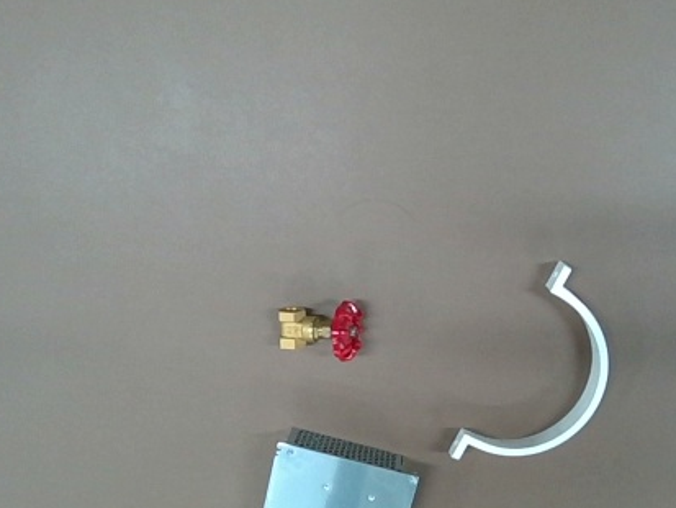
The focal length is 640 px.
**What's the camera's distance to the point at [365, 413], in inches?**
Its depth is about 22.9 in.

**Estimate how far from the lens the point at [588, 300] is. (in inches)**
It's 21.5 in away.

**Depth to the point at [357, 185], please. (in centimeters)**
I'd say 55.7 cm.

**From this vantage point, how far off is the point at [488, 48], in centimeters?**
The camera is 53.3 cm from the point at [488, 48].

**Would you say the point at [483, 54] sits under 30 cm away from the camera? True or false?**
false

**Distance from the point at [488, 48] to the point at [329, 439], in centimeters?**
Somewhere around 37.0 cm.

